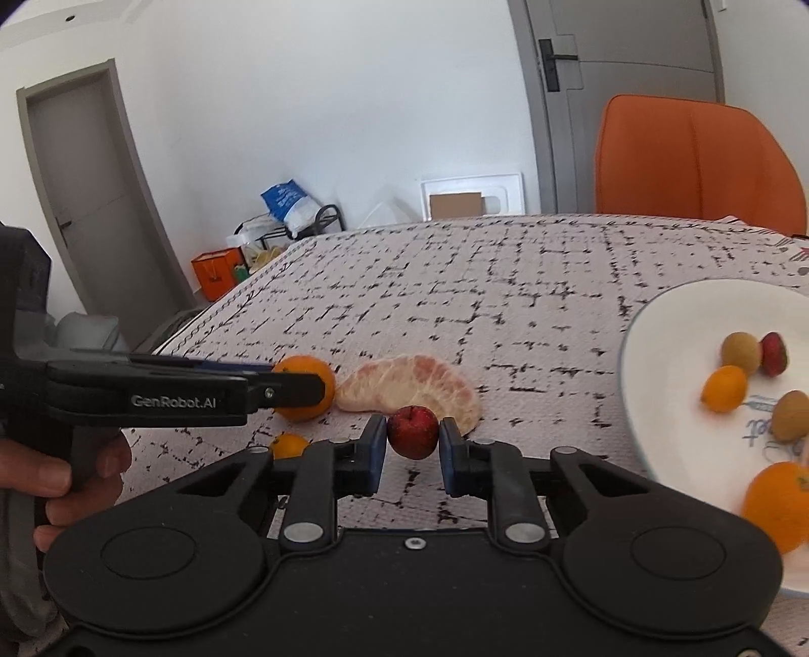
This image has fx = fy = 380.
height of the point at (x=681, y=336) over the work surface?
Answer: Approximately 0.022 m.
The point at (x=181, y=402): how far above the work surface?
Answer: Approximately 0.082 m.
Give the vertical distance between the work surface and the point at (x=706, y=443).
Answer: Approximately 0.000 m.
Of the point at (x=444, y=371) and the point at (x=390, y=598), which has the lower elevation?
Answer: The point at (x=444, y=371).
